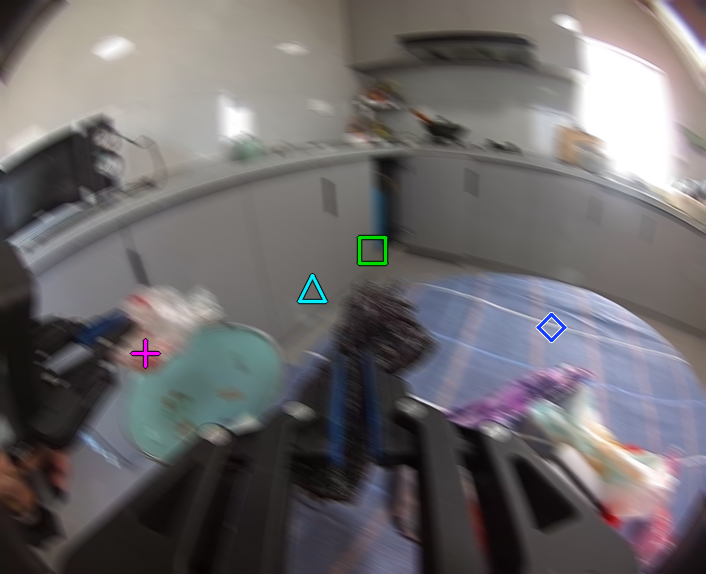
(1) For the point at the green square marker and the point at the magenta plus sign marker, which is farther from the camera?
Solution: the point at the green square marker
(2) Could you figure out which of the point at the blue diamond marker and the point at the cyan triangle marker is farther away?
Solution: the point at the cyan triangle marker
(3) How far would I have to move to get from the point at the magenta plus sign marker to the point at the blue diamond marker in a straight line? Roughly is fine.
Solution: roughly 46 cm
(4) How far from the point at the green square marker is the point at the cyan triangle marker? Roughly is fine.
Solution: roughly 52 cm
